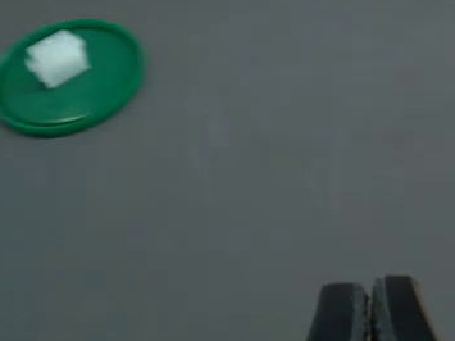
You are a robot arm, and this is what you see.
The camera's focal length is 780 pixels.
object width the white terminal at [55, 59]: 1.4 inches
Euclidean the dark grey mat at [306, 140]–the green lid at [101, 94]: 4.9 inches
